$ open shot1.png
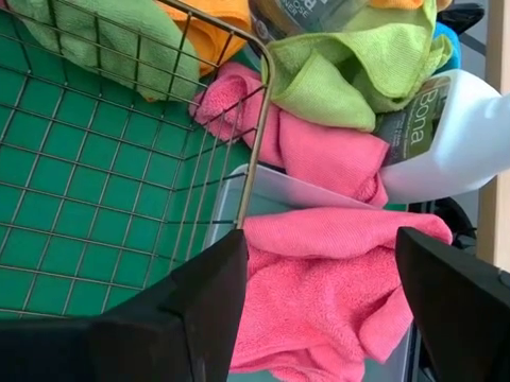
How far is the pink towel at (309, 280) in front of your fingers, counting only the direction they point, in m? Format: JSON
{"result_m": 0.147}
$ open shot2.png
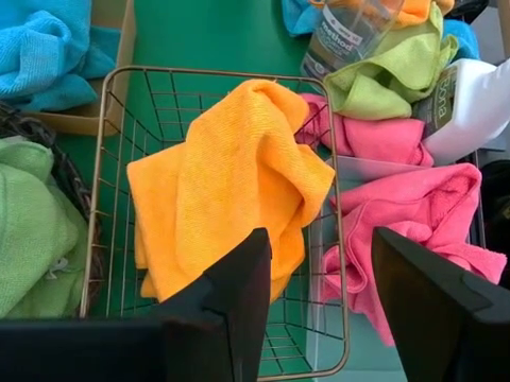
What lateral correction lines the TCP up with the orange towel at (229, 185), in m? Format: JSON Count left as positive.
{"left_m": 0.063}
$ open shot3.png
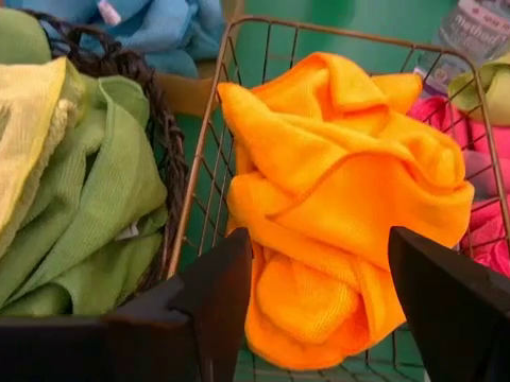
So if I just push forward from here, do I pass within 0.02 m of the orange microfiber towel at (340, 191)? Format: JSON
{"result": false}
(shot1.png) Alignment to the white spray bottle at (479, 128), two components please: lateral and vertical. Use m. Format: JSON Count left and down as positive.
{"left_m": -0.130, "down_m": -0.010}
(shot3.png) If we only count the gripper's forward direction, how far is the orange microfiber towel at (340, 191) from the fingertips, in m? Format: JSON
{"result_m": 0.112}
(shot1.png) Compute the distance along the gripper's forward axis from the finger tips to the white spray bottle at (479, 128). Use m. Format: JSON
{"result_m": 0.153}
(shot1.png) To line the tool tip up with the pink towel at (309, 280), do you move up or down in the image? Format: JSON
{"result": "down"}
